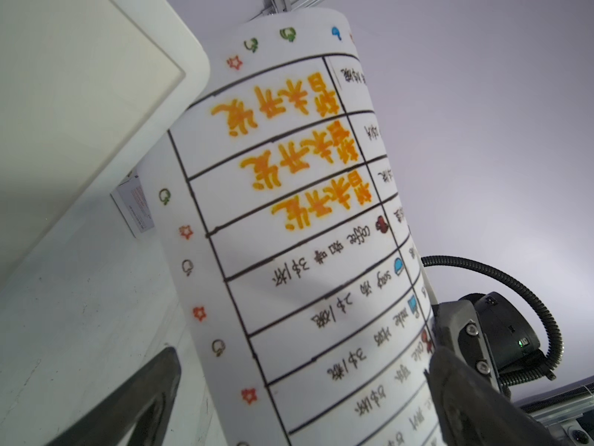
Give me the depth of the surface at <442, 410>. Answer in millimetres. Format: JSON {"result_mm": 85}
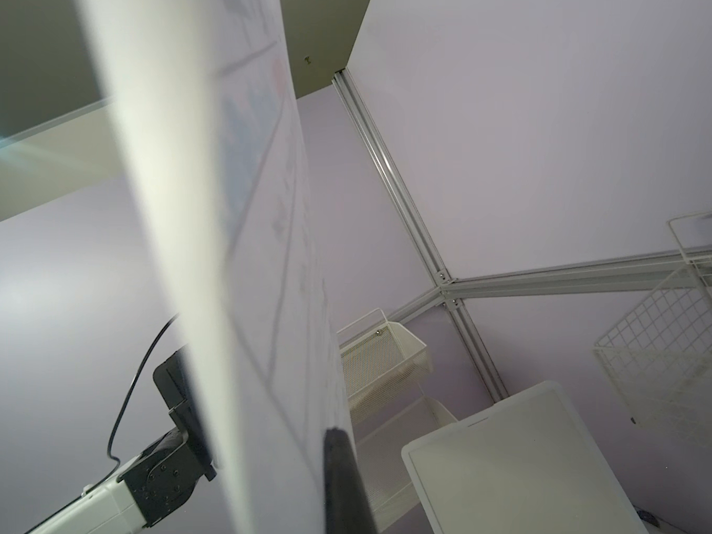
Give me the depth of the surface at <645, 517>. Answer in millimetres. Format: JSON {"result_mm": 626}
